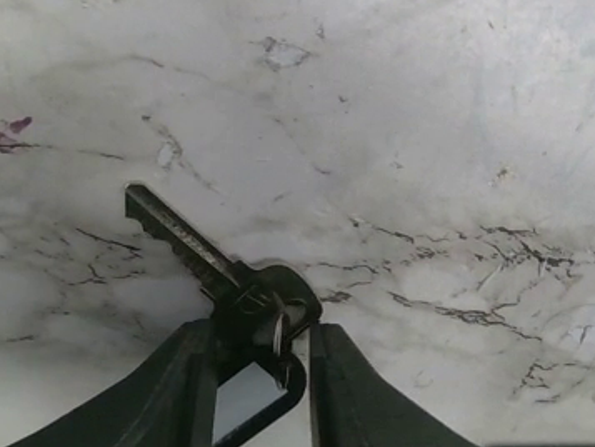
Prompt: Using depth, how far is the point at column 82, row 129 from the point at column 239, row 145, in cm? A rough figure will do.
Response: Straight line: 3 cm.

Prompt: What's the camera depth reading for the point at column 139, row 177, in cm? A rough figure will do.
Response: 13 cm.

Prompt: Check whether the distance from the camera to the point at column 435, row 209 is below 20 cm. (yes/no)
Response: yes

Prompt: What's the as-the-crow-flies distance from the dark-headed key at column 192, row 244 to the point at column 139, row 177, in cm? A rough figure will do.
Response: Estimated: 2 cm.

